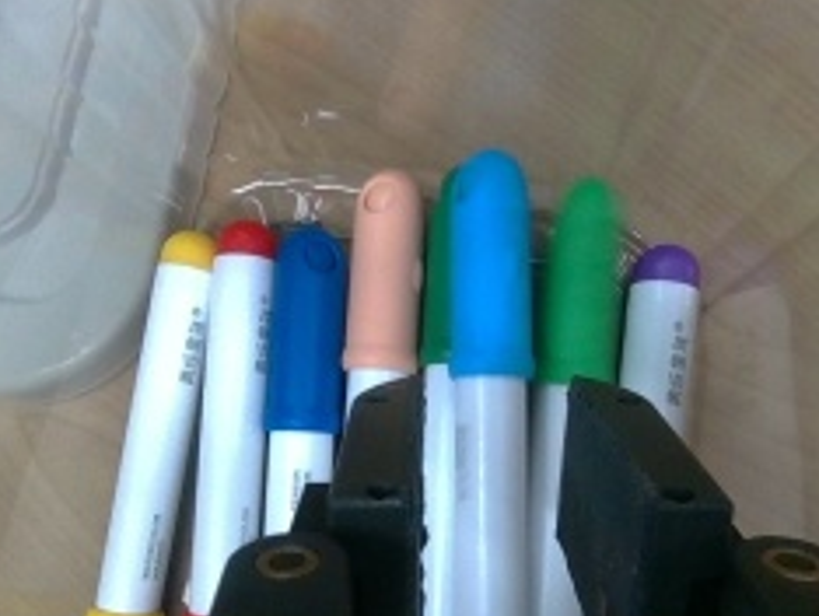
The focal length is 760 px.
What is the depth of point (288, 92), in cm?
19.9
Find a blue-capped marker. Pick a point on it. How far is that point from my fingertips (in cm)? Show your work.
Where the fingertips would meet: at (478, 453), depth ≈ 11.2 cm
Blue-capped marker: at (488, 267), depth ≈ 16.0 cm
Forward = object depth − fingertip depth = 16.0 − 11.2 = 4.8 cm
Right of the fingertips ≈ 0.6 cm
Down from the fingertips ≈ -3.6 cm
Straight-line distance = √(forward² + right² + down²) = √(4.8² + 0.6² + (-3.6)²) = 6.0 cm
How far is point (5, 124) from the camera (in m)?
0.200
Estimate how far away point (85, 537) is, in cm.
19.3
